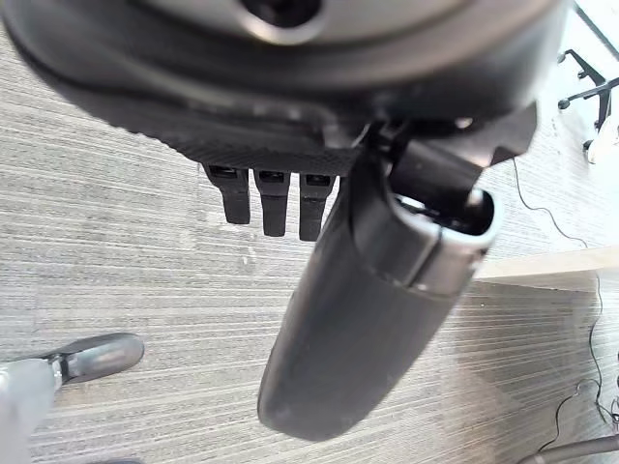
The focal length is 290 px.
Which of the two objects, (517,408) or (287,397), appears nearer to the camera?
(287,397)

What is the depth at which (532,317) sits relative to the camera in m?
1.165

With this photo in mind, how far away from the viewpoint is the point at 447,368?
91.5 centimetres

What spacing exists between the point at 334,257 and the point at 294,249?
0.686 meters

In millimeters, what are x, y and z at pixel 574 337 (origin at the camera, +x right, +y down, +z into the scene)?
(1100, 414, 1282)

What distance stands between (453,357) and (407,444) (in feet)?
0.959

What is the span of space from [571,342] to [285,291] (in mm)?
1323

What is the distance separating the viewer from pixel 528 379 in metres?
1.082

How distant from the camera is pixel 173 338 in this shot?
1.940 feet

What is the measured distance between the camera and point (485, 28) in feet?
0.127

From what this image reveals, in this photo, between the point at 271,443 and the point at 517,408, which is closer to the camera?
the point at 271,443

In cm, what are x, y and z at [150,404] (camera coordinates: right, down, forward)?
(-33.0, 30.7, 55.9)

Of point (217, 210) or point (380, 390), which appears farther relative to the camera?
point (217, 210)

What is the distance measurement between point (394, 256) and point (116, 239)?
666 mm

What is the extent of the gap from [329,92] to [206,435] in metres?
0.721

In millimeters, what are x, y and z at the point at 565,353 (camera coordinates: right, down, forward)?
(1015, 461, 1226)

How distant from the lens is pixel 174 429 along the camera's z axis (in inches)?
22.37

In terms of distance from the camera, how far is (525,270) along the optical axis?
895 mm

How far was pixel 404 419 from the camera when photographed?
816mm

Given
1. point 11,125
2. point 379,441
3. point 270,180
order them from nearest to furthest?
1. point 270,180
2. point 11,125
3. point 379,441

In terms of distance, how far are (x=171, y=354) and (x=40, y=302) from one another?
0.787ft

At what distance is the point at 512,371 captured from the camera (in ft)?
3.427

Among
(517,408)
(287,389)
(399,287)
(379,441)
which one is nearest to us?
(399,287)
